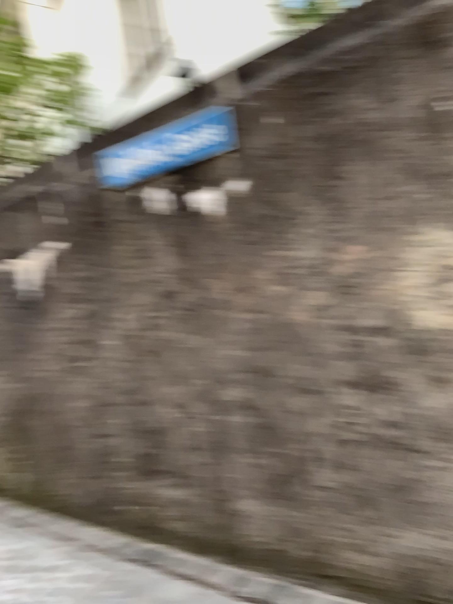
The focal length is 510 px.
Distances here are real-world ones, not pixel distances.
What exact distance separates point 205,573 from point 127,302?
4.63 feet

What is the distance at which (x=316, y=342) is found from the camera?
2.16 metres

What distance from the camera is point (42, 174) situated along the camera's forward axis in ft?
10.6

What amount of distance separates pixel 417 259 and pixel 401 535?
106 cm

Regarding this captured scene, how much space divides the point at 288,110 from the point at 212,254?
2.42 ft

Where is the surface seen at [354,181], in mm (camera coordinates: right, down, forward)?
(513, -481, 2053)

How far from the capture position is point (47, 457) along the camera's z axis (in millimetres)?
3215

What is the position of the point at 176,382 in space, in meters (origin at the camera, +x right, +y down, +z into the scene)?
(-0.26, 0.42, 2.60)

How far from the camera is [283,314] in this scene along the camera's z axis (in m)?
2.25

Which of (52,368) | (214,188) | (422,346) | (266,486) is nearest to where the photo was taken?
(422,346)

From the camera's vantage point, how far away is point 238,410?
239 centimetres

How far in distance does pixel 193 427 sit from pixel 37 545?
1230mm

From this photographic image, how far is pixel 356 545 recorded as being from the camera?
206 cm

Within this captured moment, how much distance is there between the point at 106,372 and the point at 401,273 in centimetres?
174

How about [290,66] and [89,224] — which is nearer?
[290,66]

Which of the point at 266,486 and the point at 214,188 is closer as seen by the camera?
the point at 266,486

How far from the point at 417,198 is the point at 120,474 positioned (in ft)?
6.92

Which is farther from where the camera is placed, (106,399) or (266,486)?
(106,399)

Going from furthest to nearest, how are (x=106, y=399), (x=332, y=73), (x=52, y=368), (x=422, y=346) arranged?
1. (x=52, y=368)
2. (x=106, y=399)
3. (x=332, y=73)
4. (x=422, y=346)

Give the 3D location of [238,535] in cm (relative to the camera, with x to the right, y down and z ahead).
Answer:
(5, 111, 239)

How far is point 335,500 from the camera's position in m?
2.11

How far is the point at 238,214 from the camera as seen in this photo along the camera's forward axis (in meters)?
2.38

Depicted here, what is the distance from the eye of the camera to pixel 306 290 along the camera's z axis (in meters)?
2.18
